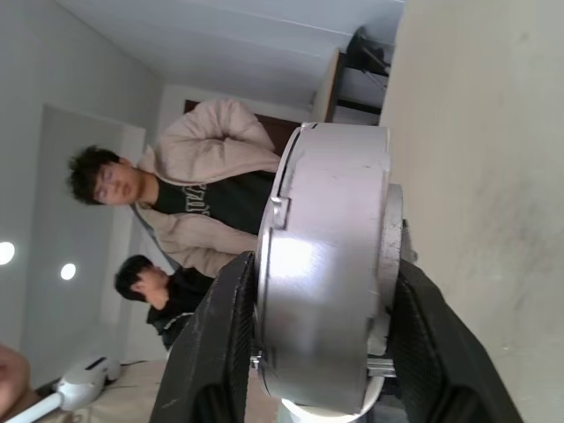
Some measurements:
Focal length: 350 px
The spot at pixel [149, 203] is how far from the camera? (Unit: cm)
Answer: 123.2 cm
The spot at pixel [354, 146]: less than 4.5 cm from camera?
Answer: No
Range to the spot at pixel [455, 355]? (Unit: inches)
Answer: 2.5 in
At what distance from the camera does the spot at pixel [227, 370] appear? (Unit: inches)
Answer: 2.4 in
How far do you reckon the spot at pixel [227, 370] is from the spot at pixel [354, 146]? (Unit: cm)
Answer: 6.2 cm
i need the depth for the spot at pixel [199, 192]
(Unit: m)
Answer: 1.197 m
